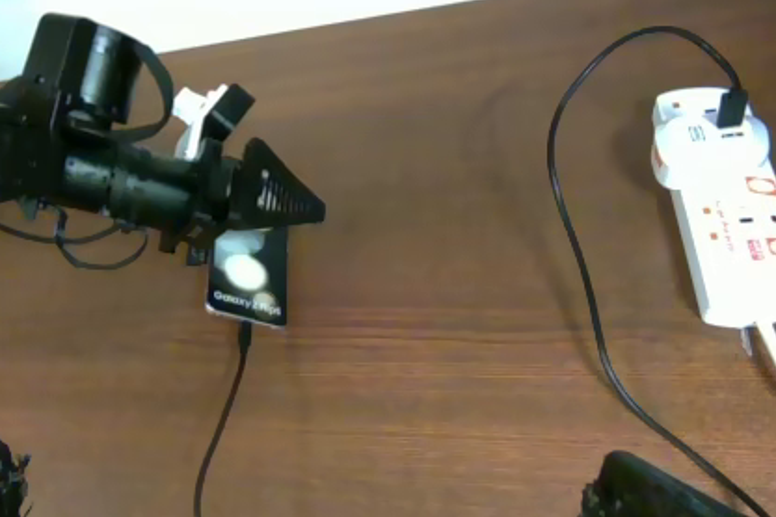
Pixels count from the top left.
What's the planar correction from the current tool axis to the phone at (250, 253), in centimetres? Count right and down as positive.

(-5.1, 13.6)

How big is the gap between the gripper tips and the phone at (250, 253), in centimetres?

41.2

